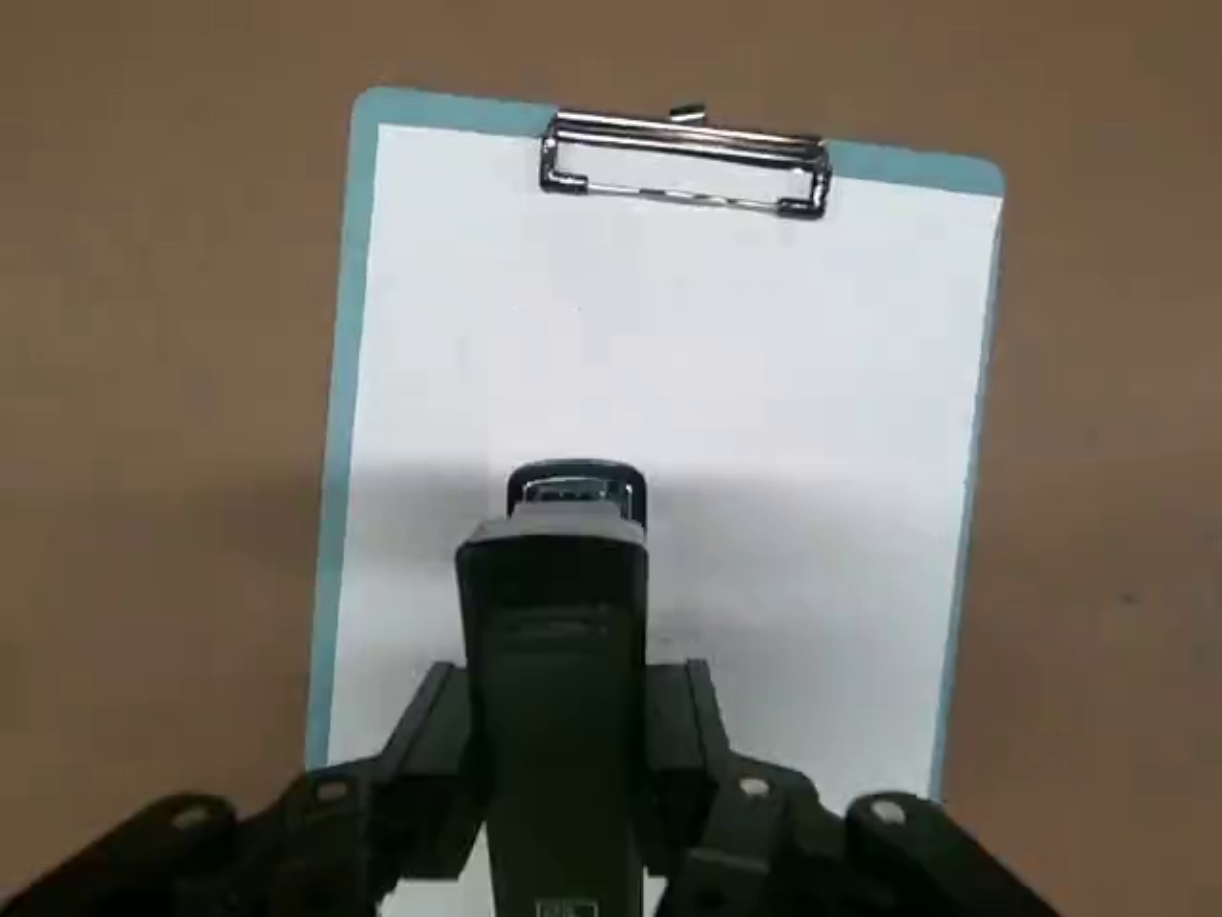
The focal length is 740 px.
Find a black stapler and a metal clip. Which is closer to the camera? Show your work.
Black stapler: pixel (556, 610), depth ≈ 11.4 cm
Metal clip: pixel (684, 161), depth ≈ 24.4 cm
Depths: 11.4 < 24.4
Closer to the camera: black stapler
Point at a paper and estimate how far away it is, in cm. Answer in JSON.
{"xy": [762, 363], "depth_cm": 25.0}
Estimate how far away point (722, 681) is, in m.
0.26
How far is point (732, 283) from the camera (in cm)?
24.8
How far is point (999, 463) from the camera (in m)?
0.26
